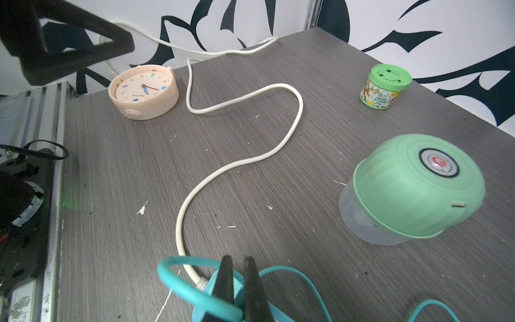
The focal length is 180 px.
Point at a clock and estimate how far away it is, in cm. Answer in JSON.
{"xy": [143, 92], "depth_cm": 35.2}
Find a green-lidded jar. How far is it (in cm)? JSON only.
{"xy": [389, 81], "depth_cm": 32.4}
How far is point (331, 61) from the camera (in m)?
0.462
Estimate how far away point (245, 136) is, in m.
0.323
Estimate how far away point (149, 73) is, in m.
0.383
